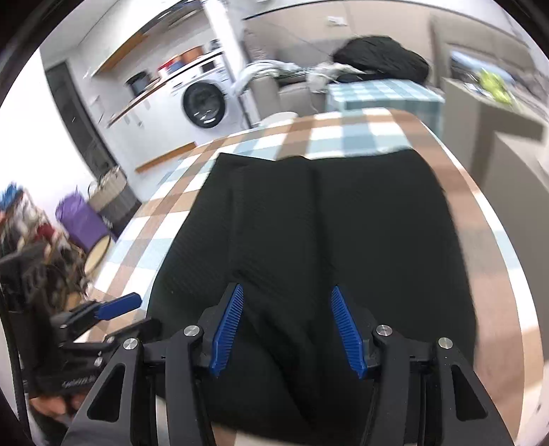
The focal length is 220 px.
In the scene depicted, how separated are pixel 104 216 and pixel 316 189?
1.729 meters

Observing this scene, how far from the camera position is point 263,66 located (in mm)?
1464

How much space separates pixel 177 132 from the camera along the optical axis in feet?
7.195

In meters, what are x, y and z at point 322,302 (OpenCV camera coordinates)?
(0.042, 0.071, 0.180)

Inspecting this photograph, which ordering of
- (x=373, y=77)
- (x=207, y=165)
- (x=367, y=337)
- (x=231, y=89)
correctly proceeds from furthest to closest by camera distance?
(x=231, y=89)
(x=373, y=77)
(x=207, y=165)
(x=367, y=337)

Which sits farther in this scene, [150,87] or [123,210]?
[150,87]

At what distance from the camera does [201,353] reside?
68mm

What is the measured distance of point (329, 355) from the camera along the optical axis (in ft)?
0.474

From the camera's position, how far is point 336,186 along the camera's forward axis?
0.282 meters

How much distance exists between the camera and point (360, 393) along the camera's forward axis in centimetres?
11.3

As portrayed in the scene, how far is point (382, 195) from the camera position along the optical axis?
9.68 inches

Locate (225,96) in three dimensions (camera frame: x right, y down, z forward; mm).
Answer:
(-490, -1229, 1793)

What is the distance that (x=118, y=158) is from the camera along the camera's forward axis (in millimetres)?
2510

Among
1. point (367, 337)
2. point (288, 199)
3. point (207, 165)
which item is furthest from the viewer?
point (207, 165)

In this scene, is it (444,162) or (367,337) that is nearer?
(367,337)

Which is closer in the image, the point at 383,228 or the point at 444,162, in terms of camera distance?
the point at 383,228

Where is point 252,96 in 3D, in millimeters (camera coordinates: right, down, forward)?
(-199, -1101, 1636)

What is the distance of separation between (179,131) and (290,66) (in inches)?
55.94

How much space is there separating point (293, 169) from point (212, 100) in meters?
2.054

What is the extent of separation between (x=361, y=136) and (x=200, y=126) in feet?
6.745

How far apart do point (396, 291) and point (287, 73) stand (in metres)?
1.929

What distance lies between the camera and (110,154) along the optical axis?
2.327 m

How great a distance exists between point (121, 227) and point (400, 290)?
1.861 metres
